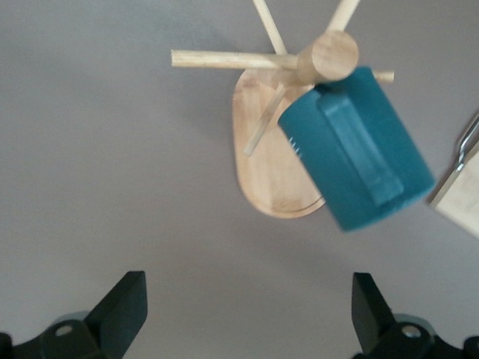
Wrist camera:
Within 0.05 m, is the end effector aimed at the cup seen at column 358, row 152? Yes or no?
no

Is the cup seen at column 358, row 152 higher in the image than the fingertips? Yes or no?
yes

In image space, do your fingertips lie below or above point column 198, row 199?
below

